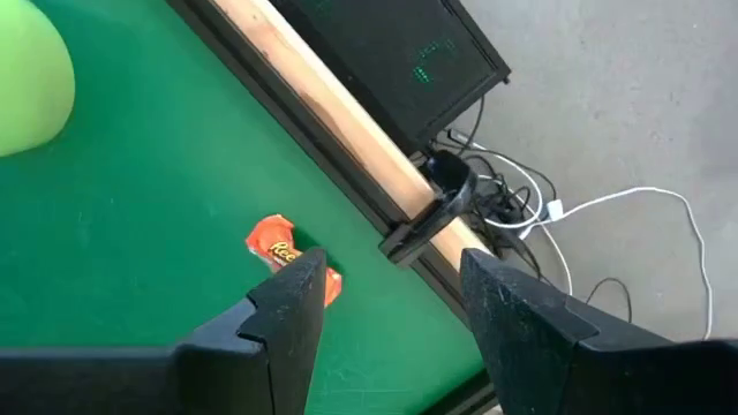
1. I need to center on the black clamp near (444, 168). Shift left or right? Return JSON.
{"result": "right"}
2. How far is it, along the gripper's heading, from the fingertips to the orange candy (mm)? Return JSON.
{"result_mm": 142}
3. What's the remaining forward stroke to the black clamp (mm)? Return JSON.
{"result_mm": 178}
4. The orange candy — left of the gripper or not? Return JSON.
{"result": true}
